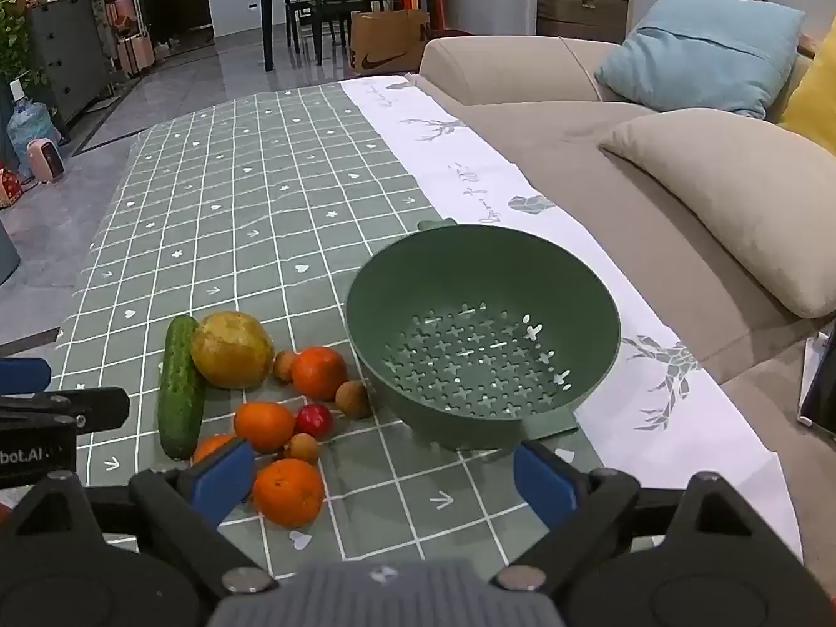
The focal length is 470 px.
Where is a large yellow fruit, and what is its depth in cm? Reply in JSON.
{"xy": [230, 345], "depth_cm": 34.1}
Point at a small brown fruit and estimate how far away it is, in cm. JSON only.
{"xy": [352, 396], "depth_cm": 34.1}
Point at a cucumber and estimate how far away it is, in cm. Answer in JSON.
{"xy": [181, 387], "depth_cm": 34.0}
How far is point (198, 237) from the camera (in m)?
0.550
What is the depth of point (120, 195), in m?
0.668
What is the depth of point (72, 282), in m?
1.219
